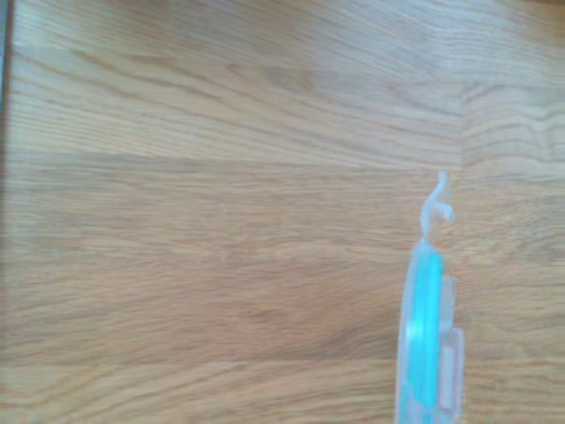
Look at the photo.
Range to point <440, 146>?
29.2 centimetres.

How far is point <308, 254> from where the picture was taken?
27.3 centimetres.

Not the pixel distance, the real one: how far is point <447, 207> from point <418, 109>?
5.6 centimetres.

